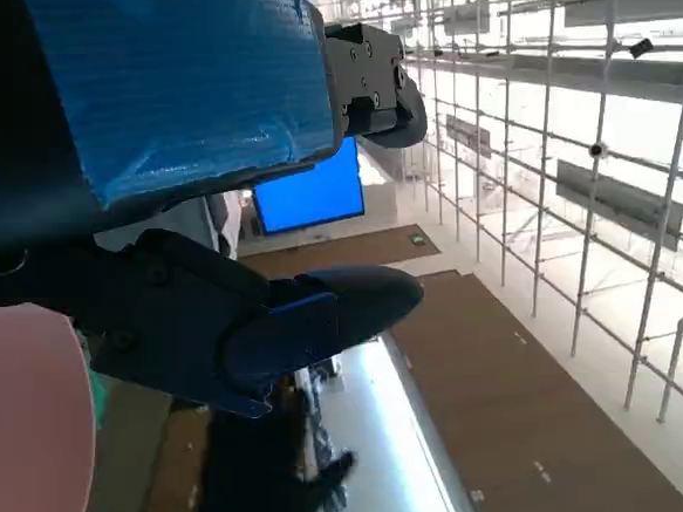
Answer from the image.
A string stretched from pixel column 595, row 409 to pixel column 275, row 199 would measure 7.4 feet.
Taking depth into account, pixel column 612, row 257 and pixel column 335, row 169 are 8.4 feet apart.
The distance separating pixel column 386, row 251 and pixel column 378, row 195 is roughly 2.2 feet.
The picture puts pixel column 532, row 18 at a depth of 10.8 feet.
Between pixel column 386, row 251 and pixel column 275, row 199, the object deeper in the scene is pixel column 386, row 251.
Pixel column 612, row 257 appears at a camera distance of 10.3 feet.
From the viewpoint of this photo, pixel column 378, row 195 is 16.3 feet away.
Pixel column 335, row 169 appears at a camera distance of 4.7 feet.
